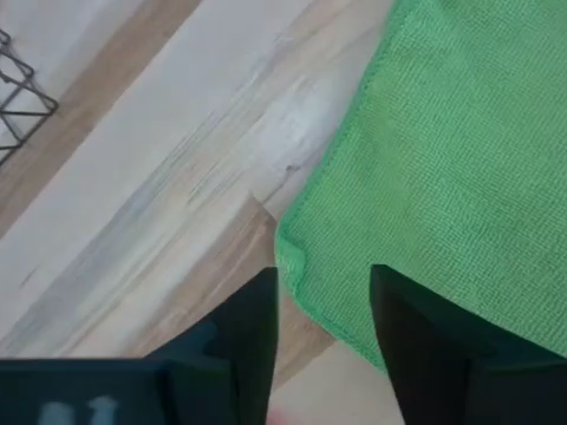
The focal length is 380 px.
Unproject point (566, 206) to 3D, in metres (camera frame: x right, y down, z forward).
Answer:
(0.124, -0.003, 0.165)

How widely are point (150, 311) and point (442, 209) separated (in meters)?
0.16

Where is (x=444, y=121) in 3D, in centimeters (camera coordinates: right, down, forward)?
(7.4, -4.2, 17.5)

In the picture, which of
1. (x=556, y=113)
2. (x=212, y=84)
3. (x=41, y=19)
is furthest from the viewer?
(x=41, y=19)

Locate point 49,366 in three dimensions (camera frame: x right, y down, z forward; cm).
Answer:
(-2.2, 1.4, 3.5)

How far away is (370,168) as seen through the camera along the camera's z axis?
184 millimetres

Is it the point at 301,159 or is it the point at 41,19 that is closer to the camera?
the point at 301,159

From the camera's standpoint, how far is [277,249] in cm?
19.2

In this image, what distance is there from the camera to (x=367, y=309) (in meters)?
0.18

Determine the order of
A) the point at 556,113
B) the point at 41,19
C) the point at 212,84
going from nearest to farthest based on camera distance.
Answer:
the point at 556,113, the point at 212,84, the point at 41,19

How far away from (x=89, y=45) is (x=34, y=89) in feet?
0.14

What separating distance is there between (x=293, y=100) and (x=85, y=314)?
0.559 ft

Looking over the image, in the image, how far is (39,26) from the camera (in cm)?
22.2

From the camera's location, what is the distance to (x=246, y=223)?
0.20 meters

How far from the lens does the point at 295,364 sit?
0.644ft

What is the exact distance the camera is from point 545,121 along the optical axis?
16.6cm

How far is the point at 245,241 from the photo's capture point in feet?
0.66

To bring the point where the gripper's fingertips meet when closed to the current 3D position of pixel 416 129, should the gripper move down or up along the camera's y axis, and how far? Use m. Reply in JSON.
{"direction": "up", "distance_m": 0.059}

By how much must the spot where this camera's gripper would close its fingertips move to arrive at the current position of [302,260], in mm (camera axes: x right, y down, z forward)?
(-1, 3, 81)

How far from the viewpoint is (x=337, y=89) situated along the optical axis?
0.19 meters

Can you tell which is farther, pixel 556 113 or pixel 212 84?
pixel 212 84

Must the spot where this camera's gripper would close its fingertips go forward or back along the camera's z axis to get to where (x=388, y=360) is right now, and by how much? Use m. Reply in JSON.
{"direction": "back", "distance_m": 0.019}

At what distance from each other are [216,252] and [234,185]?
0.04 meters

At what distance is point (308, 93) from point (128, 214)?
0.12 metres

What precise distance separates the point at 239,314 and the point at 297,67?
149 millimetres

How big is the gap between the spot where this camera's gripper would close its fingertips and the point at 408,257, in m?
0.09

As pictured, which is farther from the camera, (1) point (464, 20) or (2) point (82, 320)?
(2) point (82, 320)
